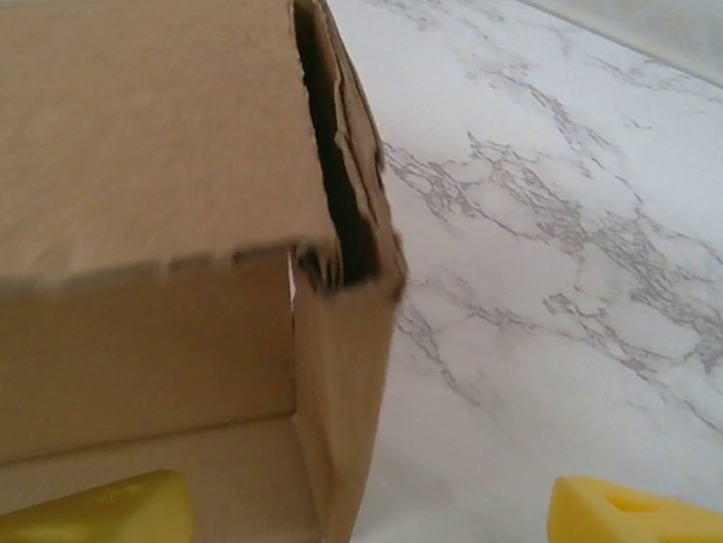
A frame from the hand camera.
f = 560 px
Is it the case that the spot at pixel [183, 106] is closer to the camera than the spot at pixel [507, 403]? Yes
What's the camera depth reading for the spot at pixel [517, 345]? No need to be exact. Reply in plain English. Looks like 23 centimetres.
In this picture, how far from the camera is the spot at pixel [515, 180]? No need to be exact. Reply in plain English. 28 centimetres from the camera.
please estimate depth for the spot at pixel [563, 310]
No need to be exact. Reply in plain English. About 24 centimetres from the camera.
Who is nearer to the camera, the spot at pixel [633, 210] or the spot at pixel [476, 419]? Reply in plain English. The spot at pixel [476, 419], I think.
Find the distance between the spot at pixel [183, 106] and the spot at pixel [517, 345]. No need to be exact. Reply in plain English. ~20 centimetres
